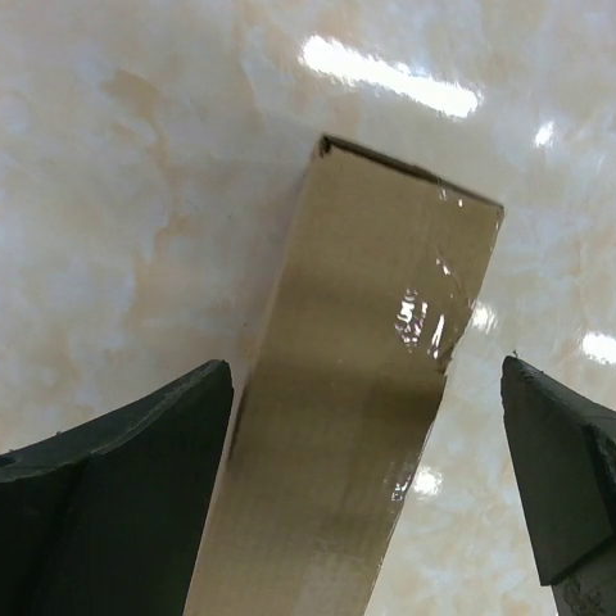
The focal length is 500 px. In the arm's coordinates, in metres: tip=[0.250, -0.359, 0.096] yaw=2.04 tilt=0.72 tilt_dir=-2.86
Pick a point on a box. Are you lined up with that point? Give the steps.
Box: at (389, 250)
Where the gripper would land if lowered vertically: (364, 373)
Error right in the image ≈ 0.004 m
Error up in the image ≈ 0.037 m
Image right, in the arm's axes = (cos(yaw), sin(yaw)) = (cos(2.04), sin(2.04)) = (-0.452, 0.892)
Image up, in the arm's axes = (-sin(yaw), cos(yaw)) = (-0.892, -0.452)
Move = error right × image right + error up × image up = 0.004 × (-0.452, 0.892) + 0.037 × (-0.892, -0.452) = (-0.035, -0.013) m
New position = tip + move = (0.250, -0.359) + (-0.035, -0.013) = (0.215, -0.372) m
Length of the move = √((-0.035)² + (-0.013)²) = 0.037 m
Lined up (within 0.02 m)? 0.037 ≥ 0.02, so no
